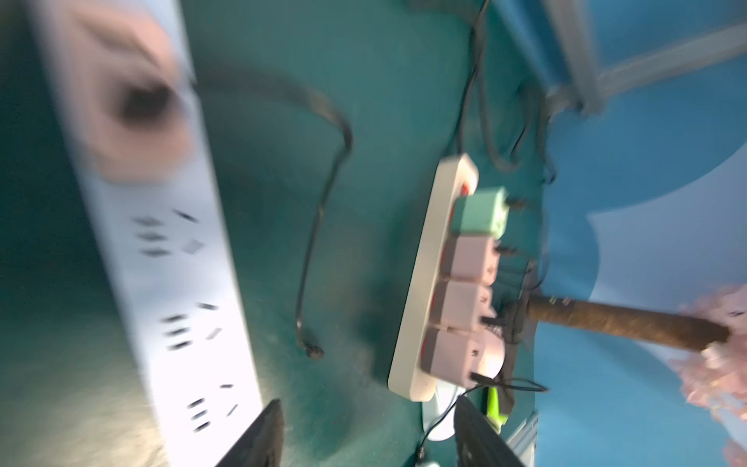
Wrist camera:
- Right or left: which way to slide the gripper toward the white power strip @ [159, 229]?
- left
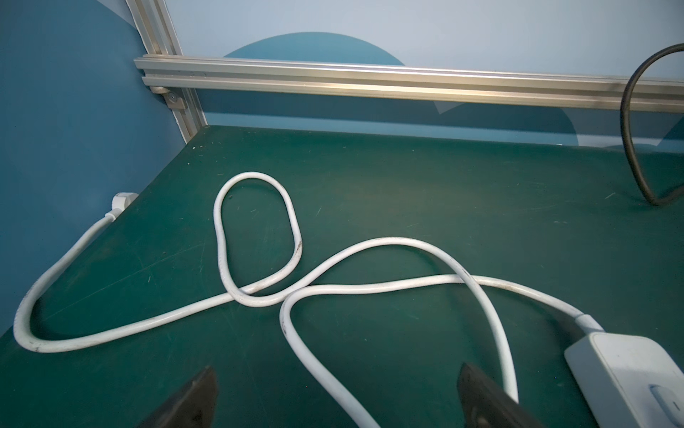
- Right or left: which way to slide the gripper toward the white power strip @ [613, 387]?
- right
